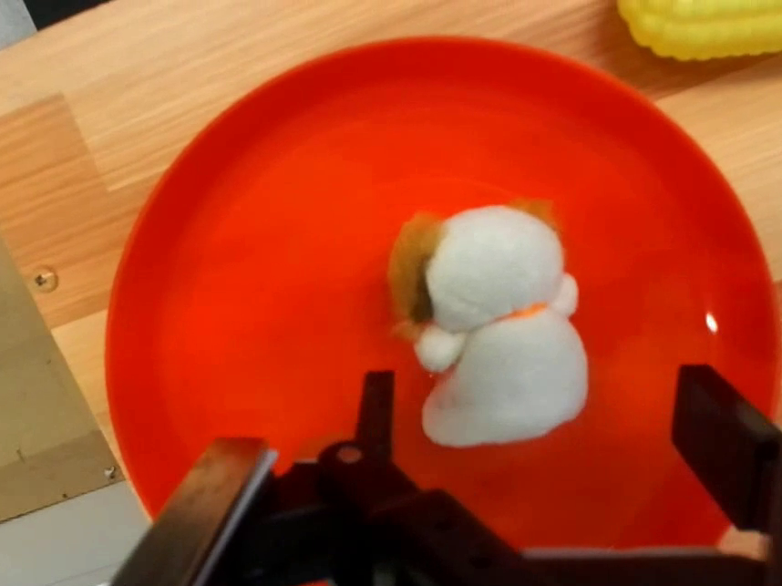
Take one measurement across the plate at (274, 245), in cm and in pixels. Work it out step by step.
Actual span ~ 17.6 cm
Edges: (121, 260), (778, 316)
Span in the image = sqrt((778 - 121)**2 + (316 - 260)**2) = 659 px
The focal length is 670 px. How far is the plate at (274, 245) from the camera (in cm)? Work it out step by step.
Distance from the camera = focal length * actual span / span in the image = 670 * 17.6 / 659 = 17.9 cm
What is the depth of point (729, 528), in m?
0.200
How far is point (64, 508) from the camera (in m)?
0.299
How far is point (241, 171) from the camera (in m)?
0.187
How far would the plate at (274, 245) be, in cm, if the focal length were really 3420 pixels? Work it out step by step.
Distance from the camera = focal length * actual span / span in the image = 3420 * 17.6 / 659 = 91.3 cm
